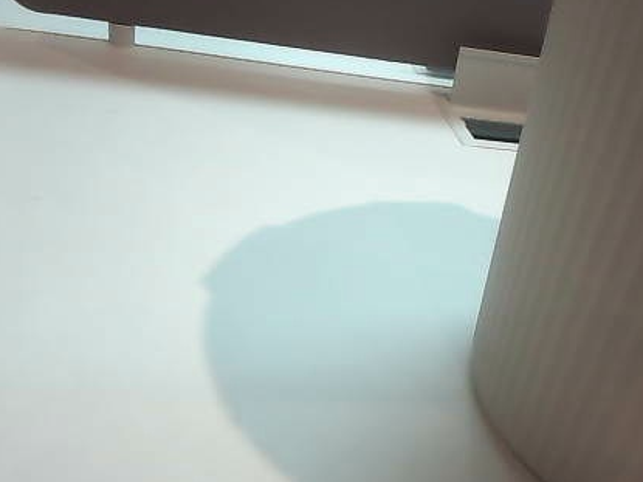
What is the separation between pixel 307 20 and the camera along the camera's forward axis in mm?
695

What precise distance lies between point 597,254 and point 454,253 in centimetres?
22.2

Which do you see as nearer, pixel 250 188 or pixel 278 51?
pixel 250 188

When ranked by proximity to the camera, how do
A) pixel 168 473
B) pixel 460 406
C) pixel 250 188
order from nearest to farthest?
1. pixel 168 473
2. pixel 460 406
3. pixel 250 188

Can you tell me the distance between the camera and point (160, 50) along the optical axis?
0.726 meters

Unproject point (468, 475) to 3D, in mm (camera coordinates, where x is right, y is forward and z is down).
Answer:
(62, 290, 99)

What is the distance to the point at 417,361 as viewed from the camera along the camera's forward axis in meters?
0.352

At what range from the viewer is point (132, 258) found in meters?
0.401

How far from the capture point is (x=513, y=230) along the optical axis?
0.919ft

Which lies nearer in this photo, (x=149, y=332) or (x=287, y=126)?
(x=149, y=332)

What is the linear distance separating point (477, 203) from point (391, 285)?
0.483ft

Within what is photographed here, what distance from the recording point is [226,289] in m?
0.386

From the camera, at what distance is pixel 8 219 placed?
0.419 metres

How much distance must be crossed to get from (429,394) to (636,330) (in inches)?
4.91

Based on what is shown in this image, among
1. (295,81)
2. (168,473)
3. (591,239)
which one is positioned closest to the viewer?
(591,239)

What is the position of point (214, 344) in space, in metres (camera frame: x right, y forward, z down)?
(-0.052, 0.344, 0.051)

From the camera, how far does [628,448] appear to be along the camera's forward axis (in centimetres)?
24.7

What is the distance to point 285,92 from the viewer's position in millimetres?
675

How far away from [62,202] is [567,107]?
0.319 m

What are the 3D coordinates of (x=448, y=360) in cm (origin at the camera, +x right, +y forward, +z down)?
(6.6, 35.7, 6.2)

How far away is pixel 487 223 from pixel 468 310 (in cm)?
11.7

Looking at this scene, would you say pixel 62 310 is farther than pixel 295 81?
No

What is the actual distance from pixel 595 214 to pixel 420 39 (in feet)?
1.697
